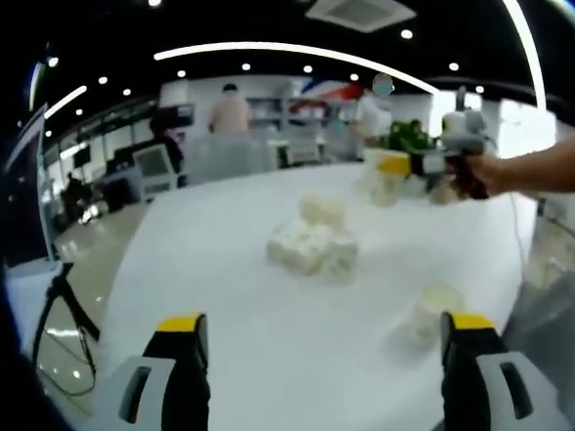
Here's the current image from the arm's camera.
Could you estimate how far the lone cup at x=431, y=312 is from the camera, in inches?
6.8 inches.

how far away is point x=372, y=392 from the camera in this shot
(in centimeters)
16.1 centimeters.

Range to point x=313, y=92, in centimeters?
506.5 centimeters.

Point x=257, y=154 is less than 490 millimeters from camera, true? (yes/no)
No.

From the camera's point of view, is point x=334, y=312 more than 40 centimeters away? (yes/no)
No.

